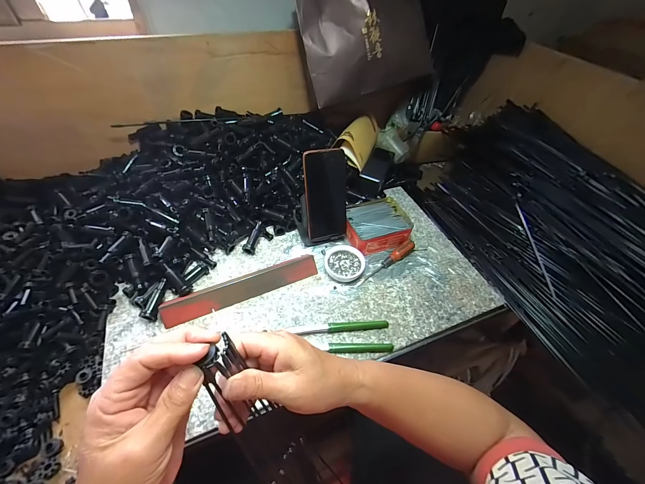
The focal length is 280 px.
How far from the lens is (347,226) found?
567 mm

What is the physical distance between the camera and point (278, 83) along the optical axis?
0.675m

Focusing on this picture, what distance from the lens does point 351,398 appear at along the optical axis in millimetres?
263

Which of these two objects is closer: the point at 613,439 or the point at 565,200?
the point at 565,200

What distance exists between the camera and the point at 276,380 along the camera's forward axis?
23.4 centimetres

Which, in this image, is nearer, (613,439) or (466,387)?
(466,387)

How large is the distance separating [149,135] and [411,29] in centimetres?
60.5

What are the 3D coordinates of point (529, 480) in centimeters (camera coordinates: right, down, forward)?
(18.1, 20.8, 24.5)

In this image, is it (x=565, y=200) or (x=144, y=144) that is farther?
(x=144, y=144)

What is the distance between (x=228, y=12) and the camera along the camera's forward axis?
606mm

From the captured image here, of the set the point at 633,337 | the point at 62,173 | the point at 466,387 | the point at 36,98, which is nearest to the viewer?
the point at 466,387

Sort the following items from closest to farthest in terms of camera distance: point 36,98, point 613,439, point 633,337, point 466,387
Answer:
point 466,387, point 633,337, point 36,98, point 613,439

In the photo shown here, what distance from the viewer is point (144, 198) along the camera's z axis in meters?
0.526

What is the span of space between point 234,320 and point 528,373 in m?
1.172

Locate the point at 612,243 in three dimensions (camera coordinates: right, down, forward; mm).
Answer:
(491, 2, 476)

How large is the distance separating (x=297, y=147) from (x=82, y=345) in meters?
0.533

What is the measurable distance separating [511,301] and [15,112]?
1015 mm

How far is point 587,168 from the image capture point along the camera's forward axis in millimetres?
557

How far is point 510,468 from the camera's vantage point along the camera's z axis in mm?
262

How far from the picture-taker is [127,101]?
584 millimetres

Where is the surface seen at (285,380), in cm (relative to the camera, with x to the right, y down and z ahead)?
(-3.1, 11.6, 23.4)

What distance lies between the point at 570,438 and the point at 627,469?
14.5 cm

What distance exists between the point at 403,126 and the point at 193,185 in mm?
559
